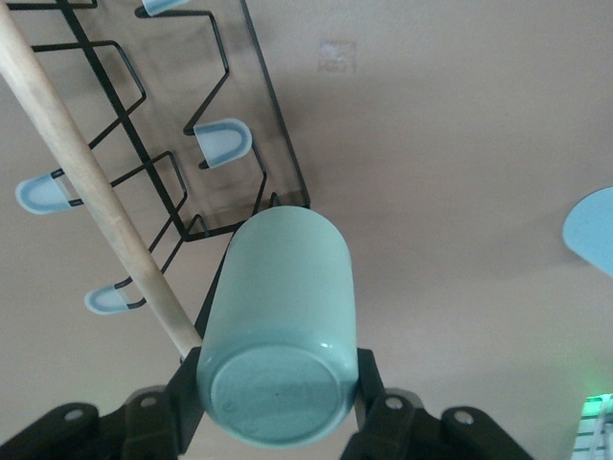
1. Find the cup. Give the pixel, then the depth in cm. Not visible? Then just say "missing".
(283,327), 12 centimeters
